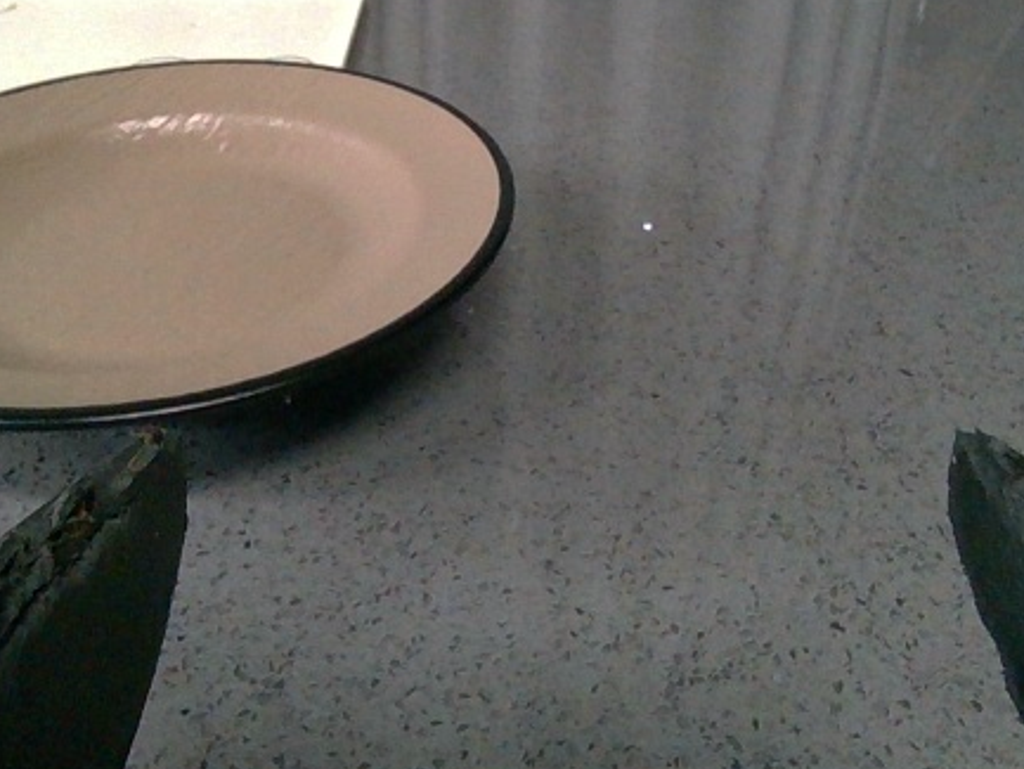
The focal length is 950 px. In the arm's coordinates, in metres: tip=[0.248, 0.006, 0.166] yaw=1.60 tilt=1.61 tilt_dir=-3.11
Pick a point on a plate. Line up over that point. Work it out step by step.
Plate: pixel (164, 237)
Going straight down, the gripper lands: below the image
Error right in the image: about -0.116 m
Error up in the image: about 0.209 m
Image right, in the arm's axes = (cos(yaw), sin(yaw)) = (cos(1.60), sin(1.60)) = (-0.029, 1.000)
Image up, in the arm's axes = (-sin(yaw), cos(yaw)) = (-1.000, -0.029)
Move = error right * image right + error up * image up = -0.116 * (-0.029, 1.000) + 0.209 * (-1.000, -0.029) = (-0.206, -0.122) m
New position = tip + move = (0.248, 0.006) + (-0.206, -0.122) = (0.042, -0.116) m
Length of the move = sqrt((-0.206)^2 + (-0.122)^2) = 0.239 m
Already lined up (within 0.02 m)? 0.239 >= 0.02, so no
